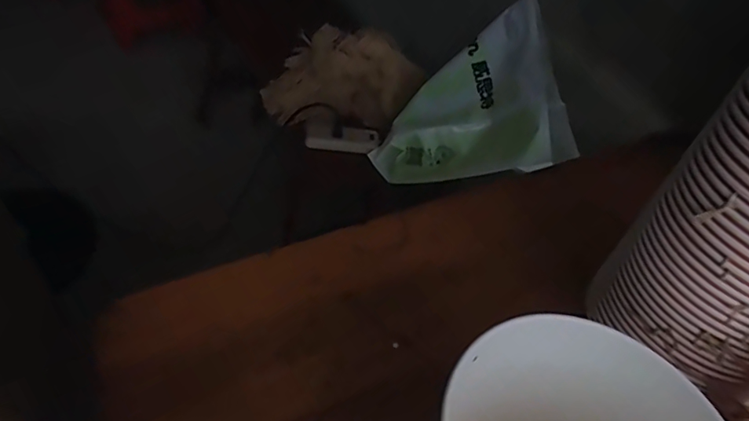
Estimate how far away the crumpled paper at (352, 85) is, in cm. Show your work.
Endpoints: (270, 81), (425, 81)
True size ≈ 30.2 cm
Apparent size = 425 − 270 = 155 px
Focal length ≈ 480 px
Distance = focal length × true size / apparent size = 480 × 30.2 / 155 = 93.5 cm
